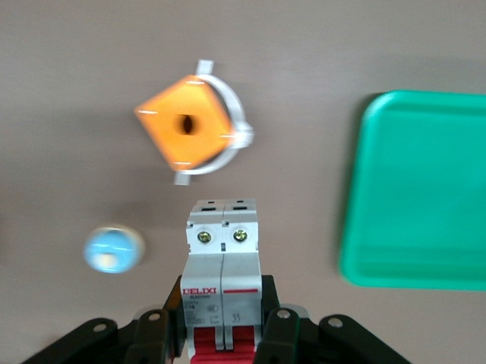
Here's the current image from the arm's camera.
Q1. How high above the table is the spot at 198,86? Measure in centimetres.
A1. 6.4 cm

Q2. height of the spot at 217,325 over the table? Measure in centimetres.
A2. 26.4 cm

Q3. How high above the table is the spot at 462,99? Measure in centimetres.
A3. 2.9 cm

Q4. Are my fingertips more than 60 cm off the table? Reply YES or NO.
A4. NO

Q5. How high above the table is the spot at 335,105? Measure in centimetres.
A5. 0.0 cm

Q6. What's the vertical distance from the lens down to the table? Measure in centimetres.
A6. 37.4 cm

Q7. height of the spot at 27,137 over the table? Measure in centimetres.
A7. 0.0 cm

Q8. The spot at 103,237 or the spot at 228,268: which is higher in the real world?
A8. The spot at 228,268

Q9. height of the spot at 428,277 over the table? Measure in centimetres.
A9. 2.4 cm

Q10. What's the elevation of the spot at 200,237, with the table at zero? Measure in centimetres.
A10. 24.0 cm

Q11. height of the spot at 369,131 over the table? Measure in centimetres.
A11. 2.4 cm

